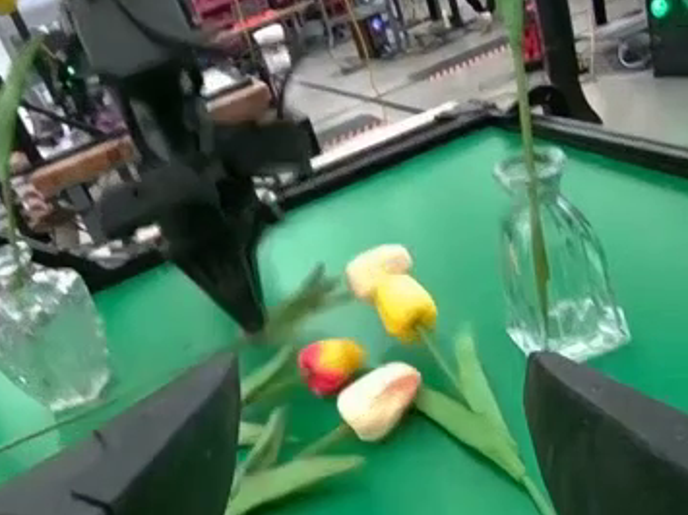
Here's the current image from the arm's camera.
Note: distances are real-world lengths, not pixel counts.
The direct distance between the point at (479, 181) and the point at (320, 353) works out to 33 cm.
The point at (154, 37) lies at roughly 34 cm from the camera.
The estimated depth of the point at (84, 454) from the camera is 7 cm.
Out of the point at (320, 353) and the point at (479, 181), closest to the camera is the point at (320, 353).
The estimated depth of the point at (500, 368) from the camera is 36 cm.
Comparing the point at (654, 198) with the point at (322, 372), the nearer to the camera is the point at (322, 372).
